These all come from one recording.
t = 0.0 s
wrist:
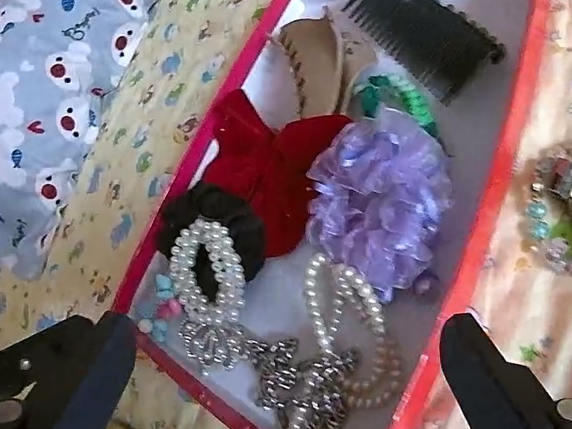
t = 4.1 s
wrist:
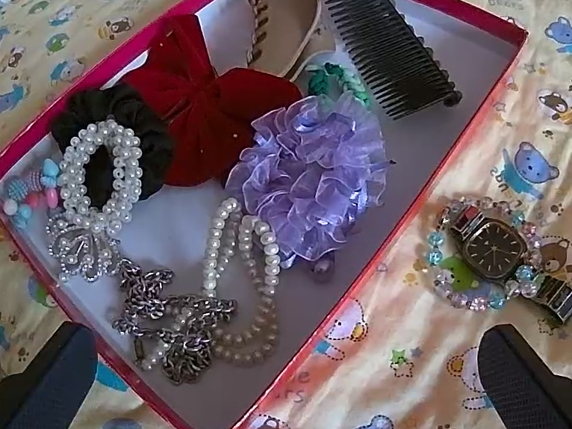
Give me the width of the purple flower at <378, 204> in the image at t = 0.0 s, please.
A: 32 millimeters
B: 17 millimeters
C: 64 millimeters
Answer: C
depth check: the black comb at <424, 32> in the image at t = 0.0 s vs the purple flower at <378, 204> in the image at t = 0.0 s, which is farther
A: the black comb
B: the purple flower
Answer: A
